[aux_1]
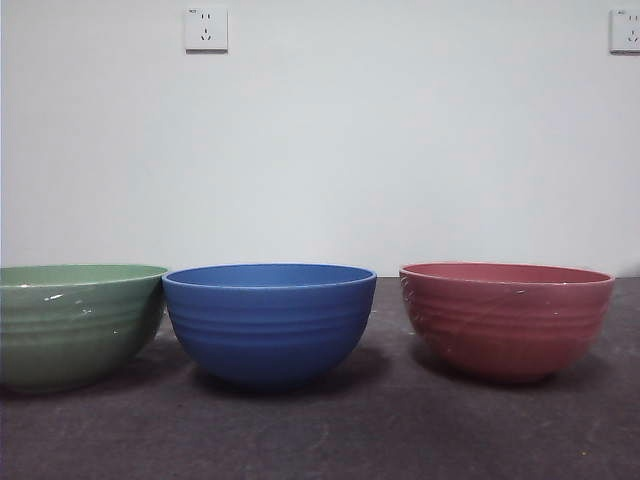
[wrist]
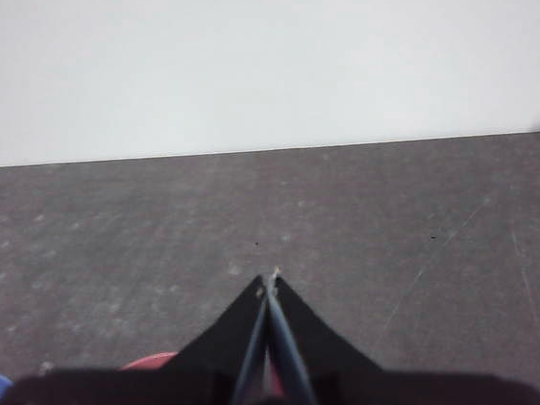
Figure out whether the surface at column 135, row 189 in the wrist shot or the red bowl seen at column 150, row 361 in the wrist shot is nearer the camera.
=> red bowl seen at column 150, row 361 in the wrist shot
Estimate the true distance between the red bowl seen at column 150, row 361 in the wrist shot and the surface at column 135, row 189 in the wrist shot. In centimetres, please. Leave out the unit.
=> 45.1
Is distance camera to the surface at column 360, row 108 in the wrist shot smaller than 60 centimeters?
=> no
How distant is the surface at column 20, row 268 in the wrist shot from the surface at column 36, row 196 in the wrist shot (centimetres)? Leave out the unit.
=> 21.4
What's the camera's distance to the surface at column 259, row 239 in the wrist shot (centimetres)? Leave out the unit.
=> 59.1
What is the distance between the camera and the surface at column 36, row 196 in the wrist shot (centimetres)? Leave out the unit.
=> 76.5
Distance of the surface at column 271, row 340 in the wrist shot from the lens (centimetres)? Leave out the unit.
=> 11.3
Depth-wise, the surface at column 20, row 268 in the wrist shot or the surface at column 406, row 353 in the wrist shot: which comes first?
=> surface at column 406, row 353 in the wrist shot
